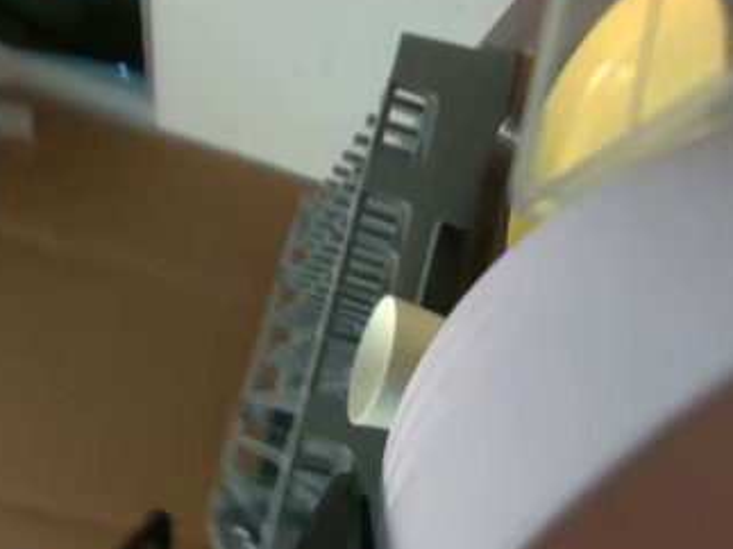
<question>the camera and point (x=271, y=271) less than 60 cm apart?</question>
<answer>no</answer>
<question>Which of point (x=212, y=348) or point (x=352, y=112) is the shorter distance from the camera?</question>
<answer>point (x=352, y=112)</answer>
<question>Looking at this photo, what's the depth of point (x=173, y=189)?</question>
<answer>116.2 cm</answer>
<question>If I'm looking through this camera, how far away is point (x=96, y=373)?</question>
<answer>109.4 cm</answer>
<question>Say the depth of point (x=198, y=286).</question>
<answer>115.2 cm</answer>
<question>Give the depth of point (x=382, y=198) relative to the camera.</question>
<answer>56.5 cm</answer>
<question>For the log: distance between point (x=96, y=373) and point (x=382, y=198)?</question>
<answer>70.0 cm</answer>
